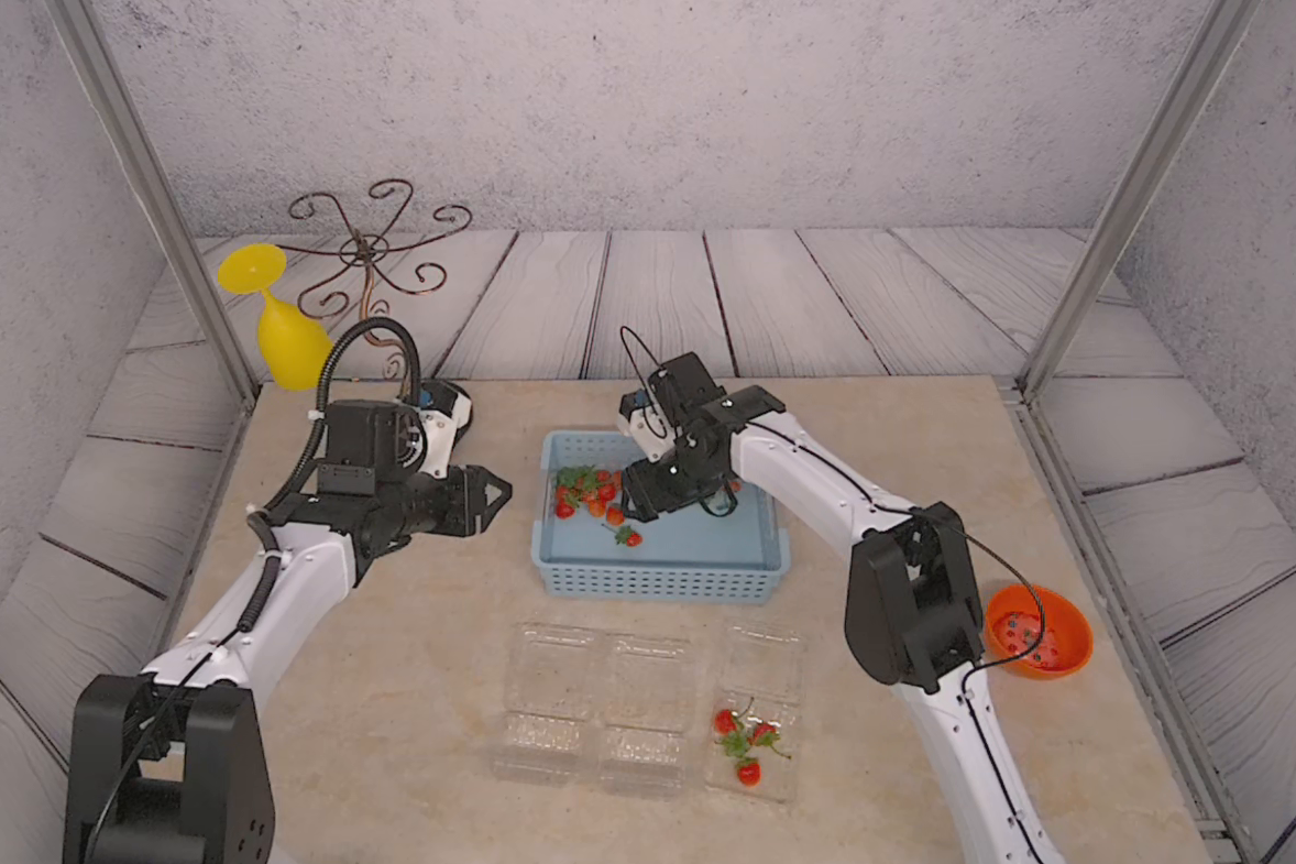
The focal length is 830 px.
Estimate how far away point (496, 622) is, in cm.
98.6
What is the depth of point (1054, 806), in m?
0.850
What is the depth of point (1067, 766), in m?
0.874
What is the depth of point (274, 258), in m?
0.912
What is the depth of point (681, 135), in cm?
98.7
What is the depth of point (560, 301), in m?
1.158
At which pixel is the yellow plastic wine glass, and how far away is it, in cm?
(286, 338), 95.4 cm
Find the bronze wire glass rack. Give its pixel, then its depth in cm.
(369, 252), 93.9 cm
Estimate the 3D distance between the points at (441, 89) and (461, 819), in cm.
78.8
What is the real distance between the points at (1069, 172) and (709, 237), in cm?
44.1
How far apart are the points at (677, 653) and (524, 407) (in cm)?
45.1
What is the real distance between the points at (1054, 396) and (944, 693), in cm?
75.5
